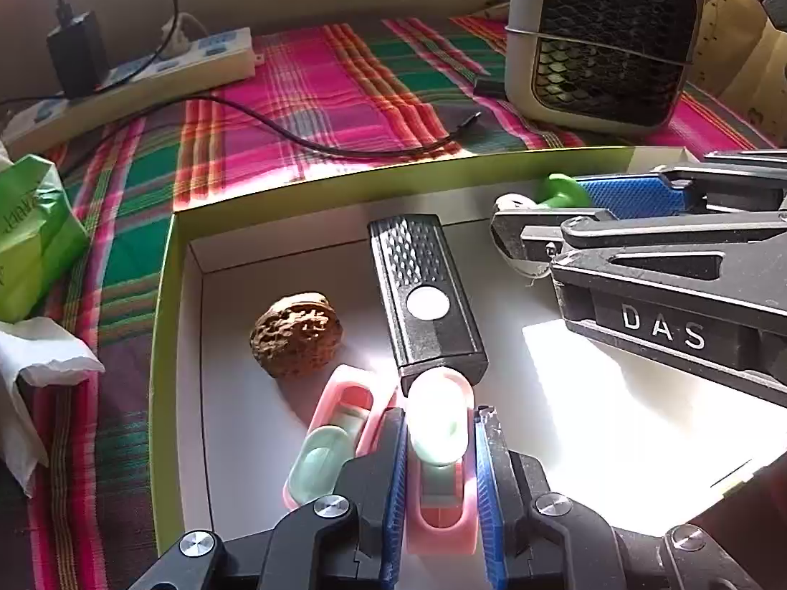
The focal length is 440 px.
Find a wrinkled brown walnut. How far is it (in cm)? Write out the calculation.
Pixel: (297, 335)
Endpoints: (281, 298), (310, 375)
Size in the image = √((310 - 281)² + (375 - 298)²) = 82 px
Real size ≈ 2.5 cm
Depth = focal length × real size / size in the image = 440 × 2.5 / 82 = 13.4 cm
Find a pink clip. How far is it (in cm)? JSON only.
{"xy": [332, 438], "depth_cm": 10.8}
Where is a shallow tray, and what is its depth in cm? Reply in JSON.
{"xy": [167, 323], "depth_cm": 11.7}
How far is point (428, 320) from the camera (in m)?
0.133
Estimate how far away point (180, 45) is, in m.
0.274
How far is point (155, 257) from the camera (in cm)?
17.0
